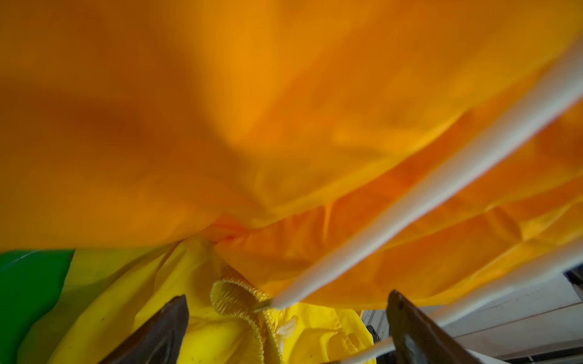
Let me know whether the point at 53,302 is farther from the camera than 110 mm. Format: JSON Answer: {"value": true}
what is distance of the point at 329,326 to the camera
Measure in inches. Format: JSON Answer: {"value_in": 12.8}
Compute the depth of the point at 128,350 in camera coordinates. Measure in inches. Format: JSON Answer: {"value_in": 2.5}
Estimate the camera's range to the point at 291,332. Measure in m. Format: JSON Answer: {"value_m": 0.284}
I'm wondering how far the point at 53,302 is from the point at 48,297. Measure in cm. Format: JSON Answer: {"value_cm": 0.7}
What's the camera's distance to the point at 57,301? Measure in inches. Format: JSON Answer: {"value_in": 6.9}
